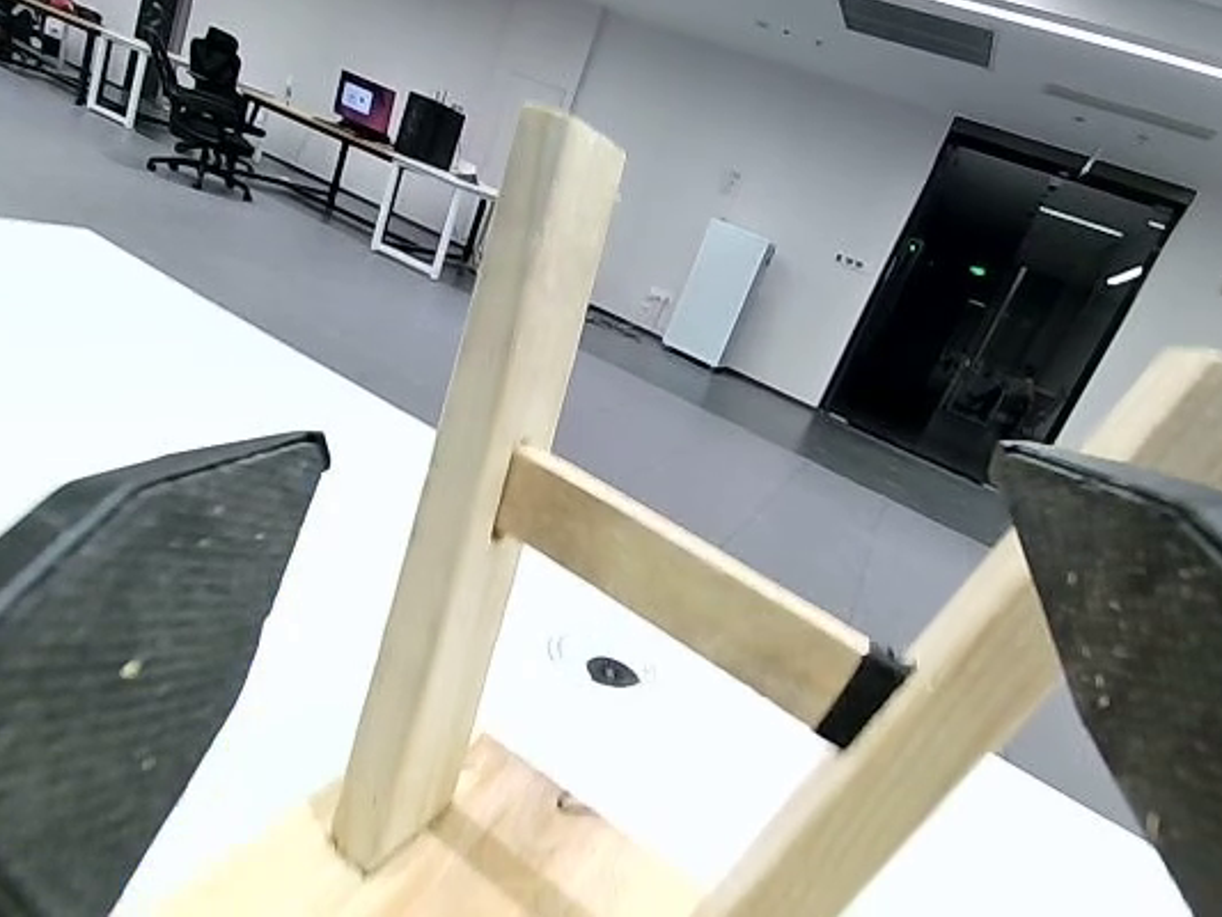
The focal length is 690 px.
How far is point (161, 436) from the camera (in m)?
0.41
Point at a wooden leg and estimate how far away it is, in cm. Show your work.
Position in the image: (523, 326)
Endpoints: (380, 864), (578, 122)
Apparent size = √((578 − 380)² + (864 − 122)²) = 768 px
True size ≈ 21.3 cm
Distance = focal length × true size ÷ apparent size = 690 × 21.3 ÷ 768 = 19.1 cm
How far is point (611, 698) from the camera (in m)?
0.34
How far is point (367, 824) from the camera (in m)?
0.20
